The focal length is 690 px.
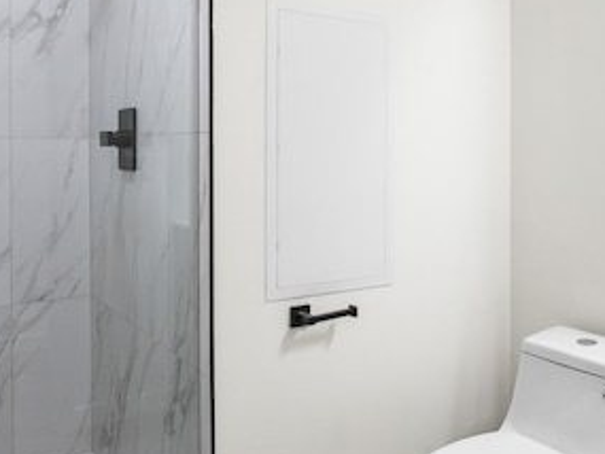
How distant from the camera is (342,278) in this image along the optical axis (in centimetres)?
201

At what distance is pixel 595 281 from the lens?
2.03 metres

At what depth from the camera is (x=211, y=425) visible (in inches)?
74.4

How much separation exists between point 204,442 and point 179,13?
3.70ft

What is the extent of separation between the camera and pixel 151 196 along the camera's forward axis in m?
2.03

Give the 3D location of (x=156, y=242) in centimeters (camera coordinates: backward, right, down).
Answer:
(-204, -39, 3)

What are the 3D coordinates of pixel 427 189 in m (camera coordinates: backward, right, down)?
(-2.15, 0.40, -0.12)

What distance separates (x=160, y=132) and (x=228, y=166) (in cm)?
28

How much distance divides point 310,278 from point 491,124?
829 millimetres

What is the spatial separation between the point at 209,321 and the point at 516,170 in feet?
3.71

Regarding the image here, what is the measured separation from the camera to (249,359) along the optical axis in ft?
6.25

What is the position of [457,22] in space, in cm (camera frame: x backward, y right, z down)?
(-214, 50, -66)

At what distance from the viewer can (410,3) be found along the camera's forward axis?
80.6 inches

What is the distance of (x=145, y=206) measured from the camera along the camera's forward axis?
2.05m

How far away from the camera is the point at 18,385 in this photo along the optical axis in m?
2.12

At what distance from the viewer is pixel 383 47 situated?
2.00 metres

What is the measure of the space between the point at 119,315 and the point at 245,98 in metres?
0.75

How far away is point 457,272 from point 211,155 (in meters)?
0.92
